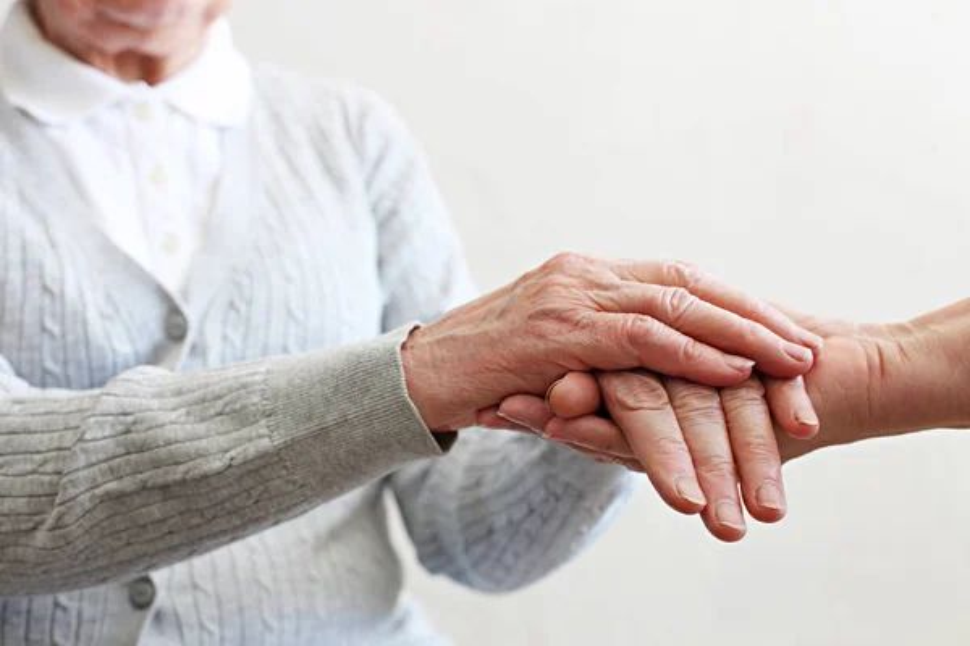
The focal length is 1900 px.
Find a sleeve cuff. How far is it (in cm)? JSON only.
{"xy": [346, 415], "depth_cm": 79.8}
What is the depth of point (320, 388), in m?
0.805
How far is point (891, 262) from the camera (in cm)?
119.2
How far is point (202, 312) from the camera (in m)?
0.931
